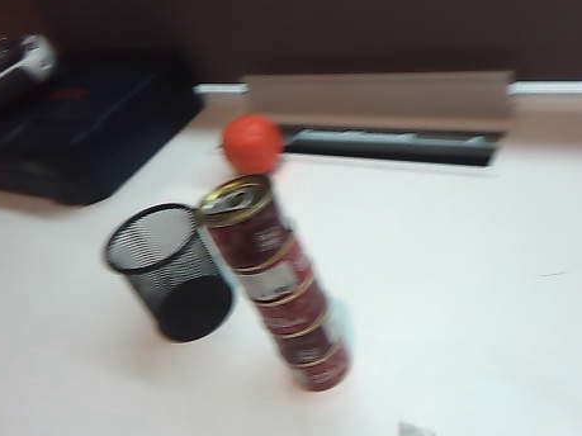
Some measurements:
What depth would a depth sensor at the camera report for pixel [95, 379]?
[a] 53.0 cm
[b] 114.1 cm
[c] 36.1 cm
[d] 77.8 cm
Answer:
[a]
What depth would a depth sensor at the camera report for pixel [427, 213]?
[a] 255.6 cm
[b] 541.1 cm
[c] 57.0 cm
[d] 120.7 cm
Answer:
[c]
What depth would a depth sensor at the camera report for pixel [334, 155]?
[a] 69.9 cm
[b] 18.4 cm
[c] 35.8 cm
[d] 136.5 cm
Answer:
[a]
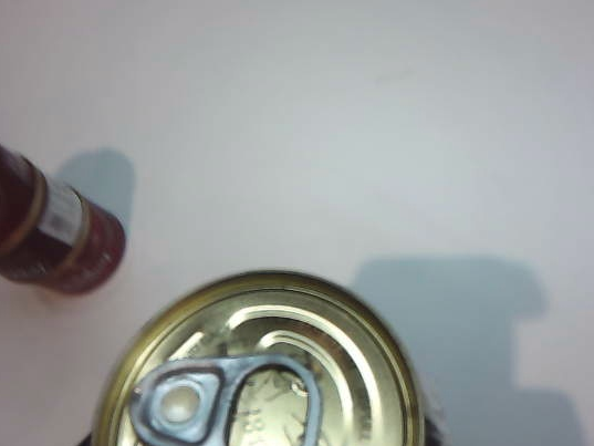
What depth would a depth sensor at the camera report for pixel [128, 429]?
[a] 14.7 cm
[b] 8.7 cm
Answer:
[b]
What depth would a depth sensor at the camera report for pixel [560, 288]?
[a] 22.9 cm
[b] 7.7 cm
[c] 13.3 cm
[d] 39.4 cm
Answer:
[a]
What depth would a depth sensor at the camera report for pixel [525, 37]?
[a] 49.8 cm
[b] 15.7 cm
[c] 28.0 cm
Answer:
[c]
